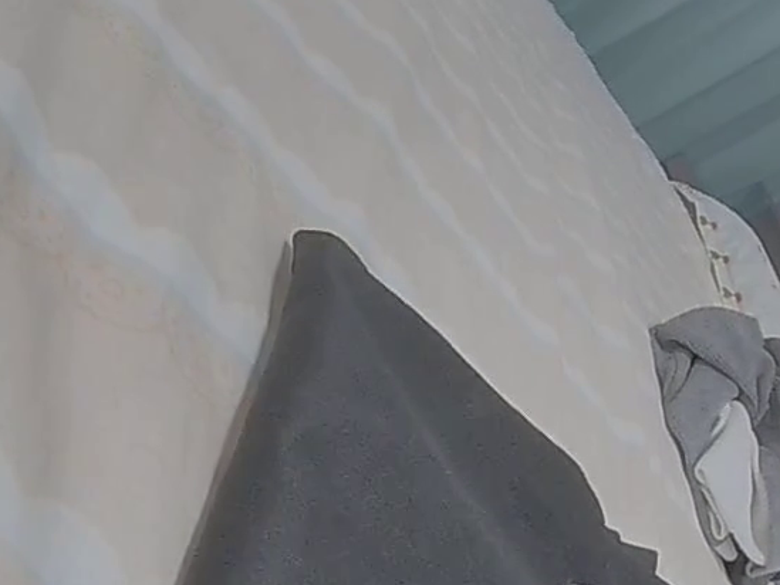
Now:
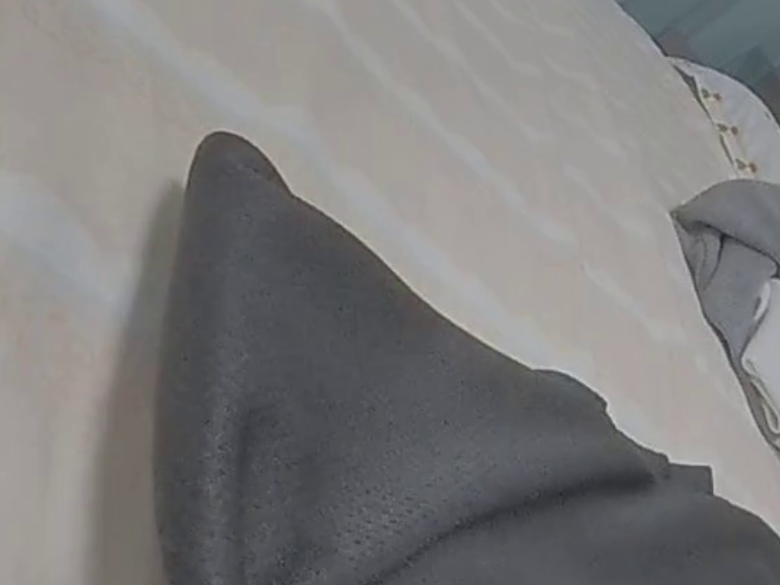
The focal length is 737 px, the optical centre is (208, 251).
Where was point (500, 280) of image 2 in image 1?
[493, 364]
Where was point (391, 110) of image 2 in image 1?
[424, 213]
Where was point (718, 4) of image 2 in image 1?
[728, 137]
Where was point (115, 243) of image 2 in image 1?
[231, 293]
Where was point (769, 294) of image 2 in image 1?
[728, 414]
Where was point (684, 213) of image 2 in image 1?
[661, 331]
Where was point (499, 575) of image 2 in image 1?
[469, 581]
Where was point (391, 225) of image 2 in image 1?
[415, 307]
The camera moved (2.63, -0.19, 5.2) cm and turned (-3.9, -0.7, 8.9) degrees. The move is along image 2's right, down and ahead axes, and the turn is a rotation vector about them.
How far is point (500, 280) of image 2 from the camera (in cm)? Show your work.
Same point in image 1: (493, 364)
Lens distortion: too large to triangulate
Depth by eye ≈ 24.0 cm
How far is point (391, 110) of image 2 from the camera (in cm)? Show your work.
Same point in image 1: (424, 213)
Lens distortion: small
With the camera's turn undone = (424, 213) rotated by (3.9, 0.7, -8.9) degrees = (423, 128)
Disparity in x = 423 - 391 = 32 px
Pixels from centre = 423 - 208 = 215 px
Depth = (focal length × move right - pixels from centre × move ahead) / disparity = (737 × 2.63 - 215 × 5.2) / 32 = (1938.31 - 1118) / 32 = 820.31 / 32 = 25.6 cm
